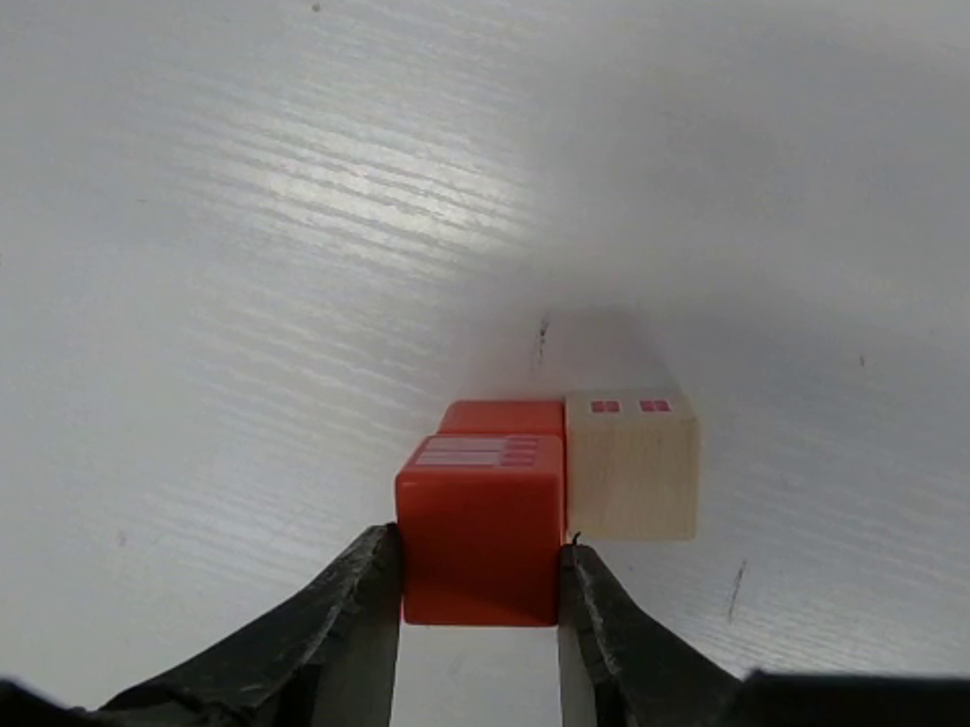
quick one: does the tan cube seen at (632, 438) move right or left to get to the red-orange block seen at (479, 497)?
Left

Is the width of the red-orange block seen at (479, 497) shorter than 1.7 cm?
No

